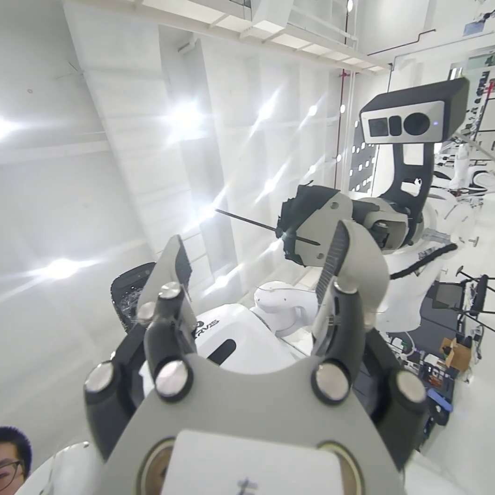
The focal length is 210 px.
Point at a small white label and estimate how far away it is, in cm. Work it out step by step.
Location: (207, 463)
Opposite edges: (169, 462), (338, 462)
Span in the image = 338 - 169 = 169 px
Actual span ≈ 3.7 cm
Depth = focal length · actual span / span in the image = 210 · 3.7 / 169 = 4.6 cm
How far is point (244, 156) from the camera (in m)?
3.605
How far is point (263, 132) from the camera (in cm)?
375.9
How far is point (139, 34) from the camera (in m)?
2.048
